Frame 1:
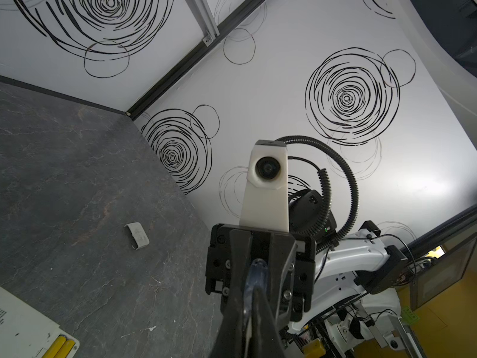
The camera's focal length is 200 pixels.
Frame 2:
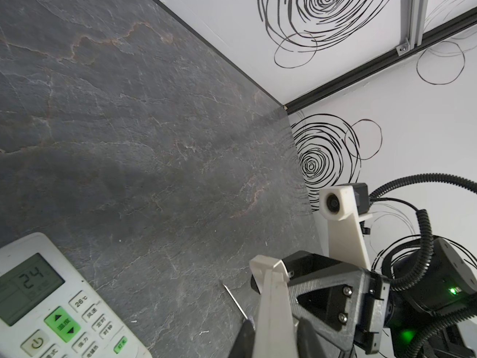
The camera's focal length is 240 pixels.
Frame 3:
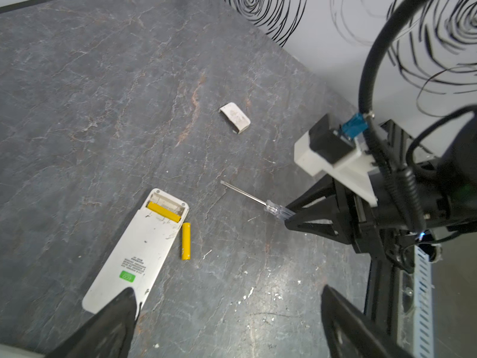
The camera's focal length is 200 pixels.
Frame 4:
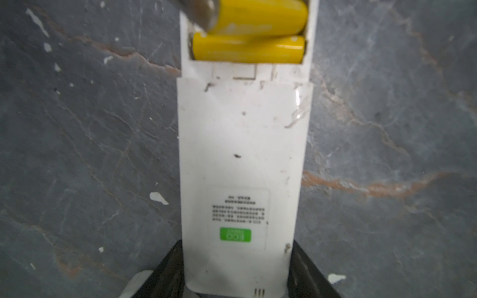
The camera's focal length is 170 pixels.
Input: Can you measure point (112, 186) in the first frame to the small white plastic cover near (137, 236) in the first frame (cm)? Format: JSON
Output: {"value_cm": 13.2}
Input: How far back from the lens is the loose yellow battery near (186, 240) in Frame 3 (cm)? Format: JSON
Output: {"value_cm": 25.0}
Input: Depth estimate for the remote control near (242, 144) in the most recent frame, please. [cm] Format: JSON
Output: {"value_cm": 7.1}
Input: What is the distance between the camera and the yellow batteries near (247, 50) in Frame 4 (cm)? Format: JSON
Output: {"value_cm": 6.4}
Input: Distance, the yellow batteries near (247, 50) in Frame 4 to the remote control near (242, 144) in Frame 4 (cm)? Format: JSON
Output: {"value_cm": 3.4}
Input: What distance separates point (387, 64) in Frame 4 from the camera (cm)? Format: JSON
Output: {"value_cm": 7.6}
